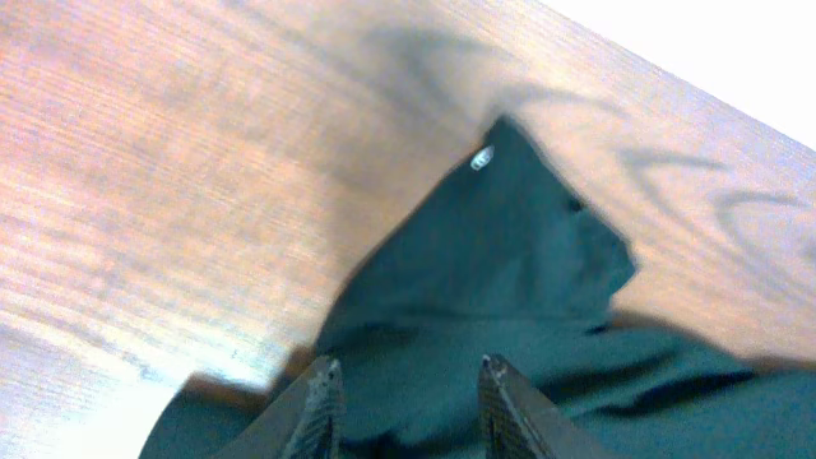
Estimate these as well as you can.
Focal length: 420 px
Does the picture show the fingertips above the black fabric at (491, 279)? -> No.
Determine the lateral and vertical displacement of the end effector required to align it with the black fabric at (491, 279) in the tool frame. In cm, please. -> The in-plane displacement from the gripper axis to the black fabric at (491, 279) amounts to 5.2 cm to the right and 7.5 cm down.
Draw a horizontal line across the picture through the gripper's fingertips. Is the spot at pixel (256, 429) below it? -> Yes.
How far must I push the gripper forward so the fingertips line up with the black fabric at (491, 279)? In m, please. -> To be level with the black fabric at (491, 279), the gripper must still advance 0.157 m.
